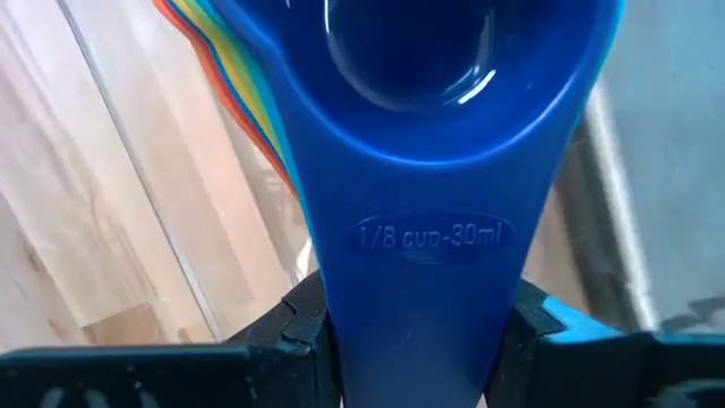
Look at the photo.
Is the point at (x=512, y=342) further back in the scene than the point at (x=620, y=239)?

Nope

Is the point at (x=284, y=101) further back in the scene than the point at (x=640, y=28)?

Nope

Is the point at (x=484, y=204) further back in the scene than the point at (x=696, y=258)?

Nope

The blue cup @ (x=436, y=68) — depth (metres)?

About 0.067 m

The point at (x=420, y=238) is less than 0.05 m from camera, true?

Nope

